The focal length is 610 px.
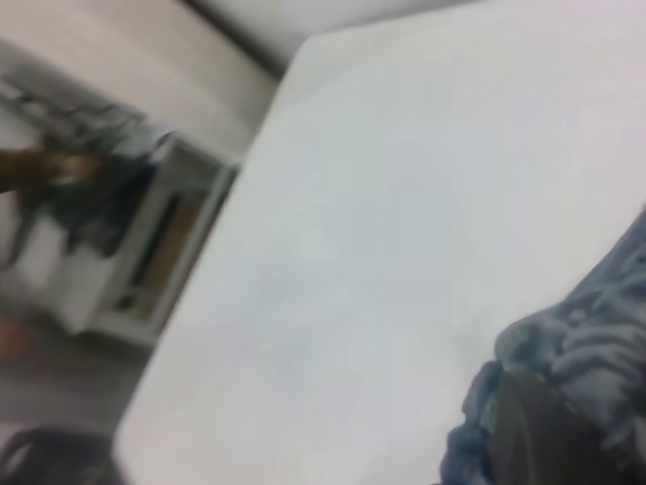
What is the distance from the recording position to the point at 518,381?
0.384 feet

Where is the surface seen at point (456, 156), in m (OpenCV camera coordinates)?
(0.115, -0.076, 0.507)

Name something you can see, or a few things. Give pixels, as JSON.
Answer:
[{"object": "ruched waistband", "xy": [595, 345]}]

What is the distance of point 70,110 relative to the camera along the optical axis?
6.186ft

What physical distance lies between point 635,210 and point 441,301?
5.73 inches

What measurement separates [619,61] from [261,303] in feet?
1.30

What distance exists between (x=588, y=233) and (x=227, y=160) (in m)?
0.66

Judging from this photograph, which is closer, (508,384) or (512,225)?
(508,384)

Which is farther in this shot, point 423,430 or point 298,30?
point 298,30

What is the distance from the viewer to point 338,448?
19.16 inches

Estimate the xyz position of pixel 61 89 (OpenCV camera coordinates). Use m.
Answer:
(-0.753, -0.467, 1.822)

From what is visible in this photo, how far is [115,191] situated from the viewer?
4.837 feet

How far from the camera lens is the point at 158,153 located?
1448 millimetres

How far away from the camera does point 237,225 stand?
758mm

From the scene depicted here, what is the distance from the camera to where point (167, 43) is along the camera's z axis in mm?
821

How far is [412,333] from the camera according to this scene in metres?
0.47

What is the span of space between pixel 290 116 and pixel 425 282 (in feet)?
1.17

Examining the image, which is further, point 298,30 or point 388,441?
point 298,30
